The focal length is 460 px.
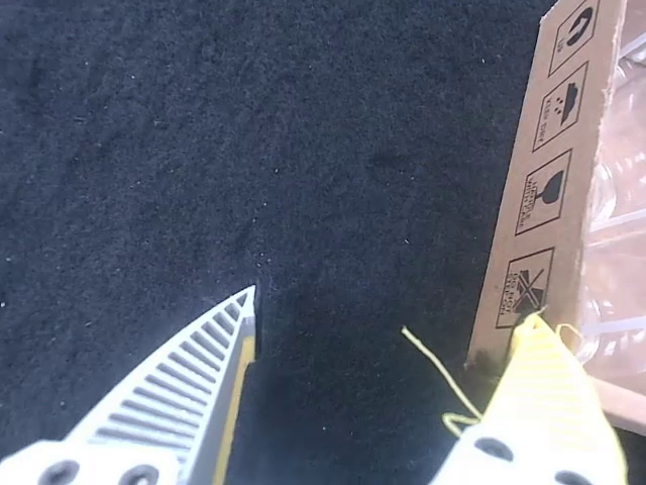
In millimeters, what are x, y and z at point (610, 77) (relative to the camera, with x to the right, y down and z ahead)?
(87, -46, 134)

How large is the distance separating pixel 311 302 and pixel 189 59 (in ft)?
0.323

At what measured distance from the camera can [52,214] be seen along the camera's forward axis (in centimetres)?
14.9

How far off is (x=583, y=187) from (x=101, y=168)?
0.149 metres

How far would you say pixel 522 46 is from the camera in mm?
189

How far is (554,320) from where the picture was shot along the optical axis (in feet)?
0.389

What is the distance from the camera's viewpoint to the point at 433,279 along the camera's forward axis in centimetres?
16.2

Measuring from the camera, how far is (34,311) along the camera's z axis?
0.467 feet

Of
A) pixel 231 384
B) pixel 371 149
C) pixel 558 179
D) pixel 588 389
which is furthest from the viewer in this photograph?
pixel 371 149

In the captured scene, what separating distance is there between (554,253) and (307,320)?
77mm

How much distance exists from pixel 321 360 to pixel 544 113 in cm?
11.6

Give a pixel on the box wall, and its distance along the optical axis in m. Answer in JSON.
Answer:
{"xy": [550, 172], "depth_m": 0.146}

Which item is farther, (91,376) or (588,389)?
(91,376)

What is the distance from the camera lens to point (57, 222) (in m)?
0.149

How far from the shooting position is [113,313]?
0.476 feet

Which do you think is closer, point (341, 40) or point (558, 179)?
point (558, 179)

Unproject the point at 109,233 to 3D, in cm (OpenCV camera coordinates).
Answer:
(-6.6, -0.1, 15.0)

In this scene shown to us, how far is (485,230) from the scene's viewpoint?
16.8 cm
